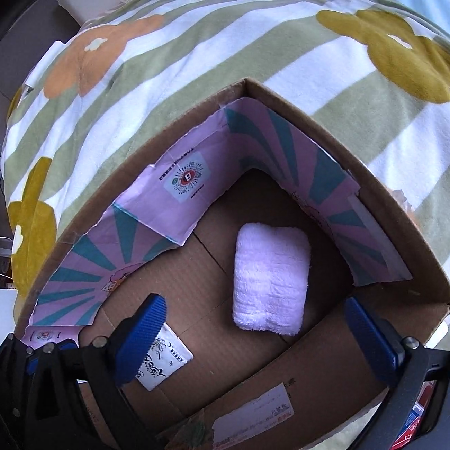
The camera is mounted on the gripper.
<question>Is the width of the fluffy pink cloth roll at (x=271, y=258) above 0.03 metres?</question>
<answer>Yes</answer>
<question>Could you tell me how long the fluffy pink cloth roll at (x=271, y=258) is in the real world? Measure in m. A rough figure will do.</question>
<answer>0.07 metres</answer>
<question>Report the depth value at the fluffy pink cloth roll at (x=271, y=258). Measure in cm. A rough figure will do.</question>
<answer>14 centimetres</answer>
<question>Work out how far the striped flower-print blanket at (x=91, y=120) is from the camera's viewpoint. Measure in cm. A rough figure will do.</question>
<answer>21 centimetres</answer>
